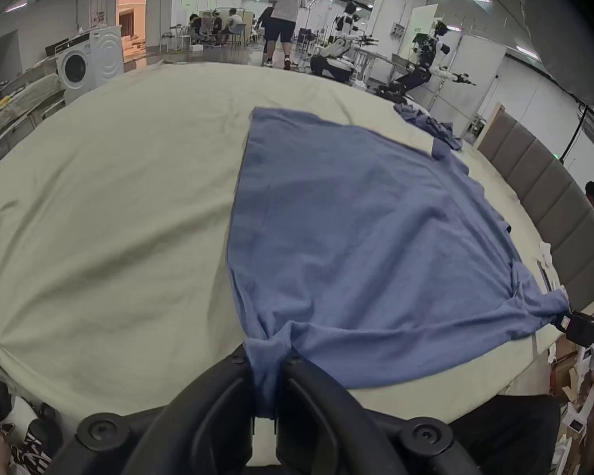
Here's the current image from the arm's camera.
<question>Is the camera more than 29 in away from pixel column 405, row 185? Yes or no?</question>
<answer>no</answer>
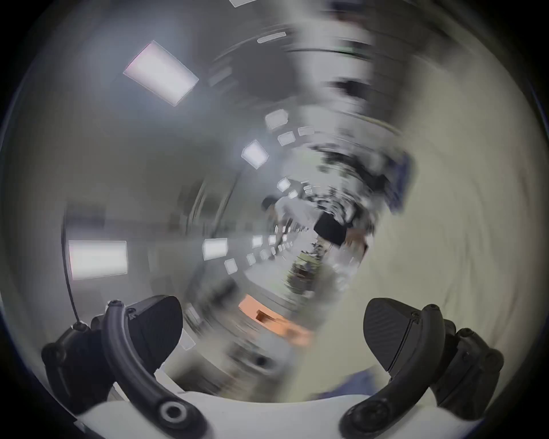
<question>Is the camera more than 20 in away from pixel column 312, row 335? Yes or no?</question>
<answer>yes</answer>
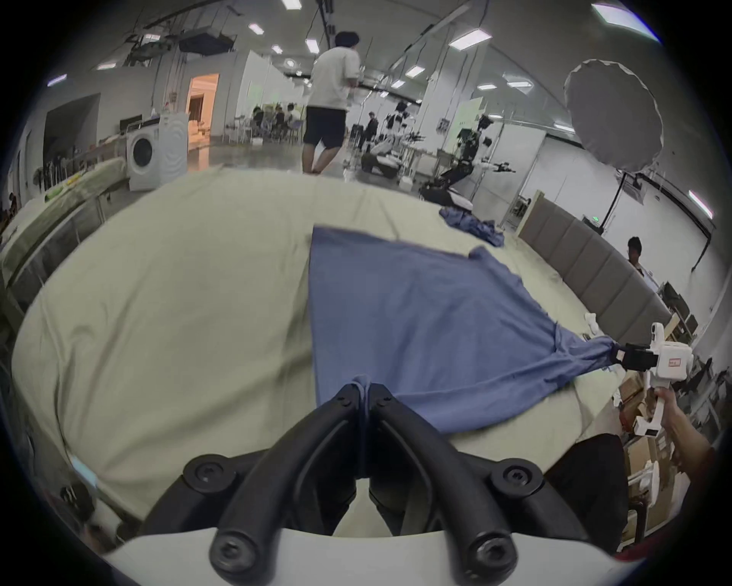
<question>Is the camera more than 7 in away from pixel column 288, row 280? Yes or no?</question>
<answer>yes</answer>
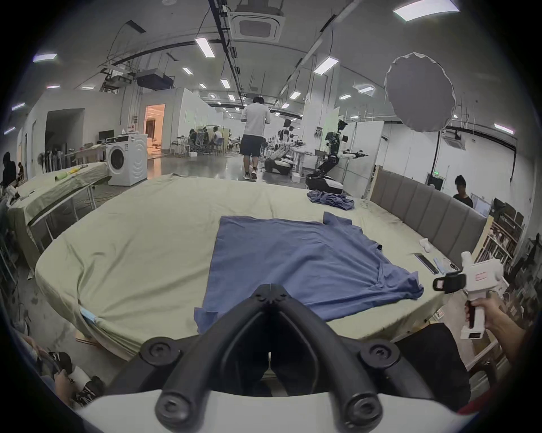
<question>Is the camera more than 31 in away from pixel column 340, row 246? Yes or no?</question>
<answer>no</answer>
